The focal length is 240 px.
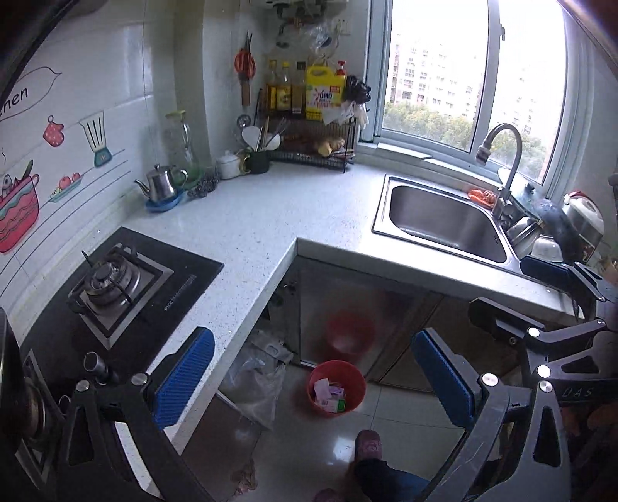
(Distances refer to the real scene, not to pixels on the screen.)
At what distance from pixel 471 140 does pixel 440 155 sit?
169 mm

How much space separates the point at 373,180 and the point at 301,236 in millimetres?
393

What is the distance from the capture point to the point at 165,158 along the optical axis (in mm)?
640

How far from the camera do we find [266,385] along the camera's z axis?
0.862m

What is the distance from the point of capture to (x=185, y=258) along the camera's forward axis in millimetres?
461

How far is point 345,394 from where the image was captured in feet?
2.989

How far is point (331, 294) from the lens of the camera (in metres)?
0.608

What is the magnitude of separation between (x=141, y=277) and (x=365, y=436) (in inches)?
39.03

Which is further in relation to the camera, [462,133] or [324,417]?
[324,417]

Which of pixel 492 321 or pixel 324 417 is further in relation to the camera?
pixel 324 417

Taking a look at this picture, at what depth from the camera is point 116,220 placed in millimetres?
533

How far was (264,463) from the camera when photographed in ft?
2.371

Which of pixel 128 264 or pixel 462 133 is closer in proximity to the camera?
pixel 128 264

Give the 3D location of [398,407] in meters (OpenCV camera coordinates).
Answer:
(0.422, 0.692, 0.909)

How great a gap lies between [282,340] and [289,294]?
12.91 inches

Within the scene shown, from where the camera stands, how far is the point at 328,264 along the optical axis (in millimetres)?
533

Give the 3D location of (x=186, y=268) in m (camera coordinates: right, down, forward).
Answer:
(-0.250, 0.015, 0.442)
